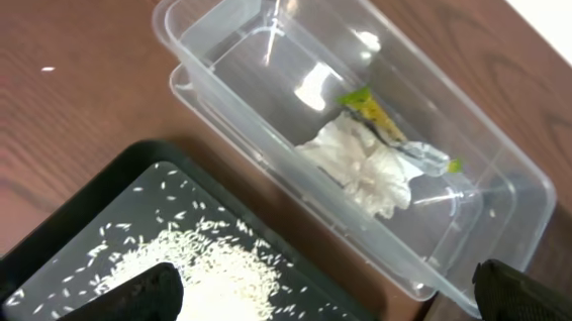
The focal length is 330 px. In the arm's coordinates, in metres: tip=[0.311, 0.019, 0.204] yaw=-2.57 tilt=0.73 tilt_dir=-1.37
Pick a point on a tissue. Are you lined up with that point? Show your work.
Tissue: pixel (360, 168)
Spot straight below the gripper: (250, 249)
Gap right in the picture ~ 0.090 m
Gap up in the picture ~ 0.073 m
Picture right, in the arm's axes = (cos(yaw), sin(yaw)) = (cos(-2.57), sin(-2.57)) = (-0.841, -0.541)
Picture up, in the arm's axes = (-sin(yaw), cos(yaw)) = (0.541, -0.841)
Move = gap right * picture right + gap up * picture up = 0.090 * (-0.841, -0.541) + 0.073 * (0.541, -0.841) = (-0.036, -0.110) m
New position = tip + move = (0.311, 0.019) + (-0.036, -0.110) = (0.275, -0.091) m
Distance to move = sqrt((-0.036)**2 + (-0.110)**2) = 0.116 m
Lined up (within 0.02 m)? 0.116 >= 0.02, so no
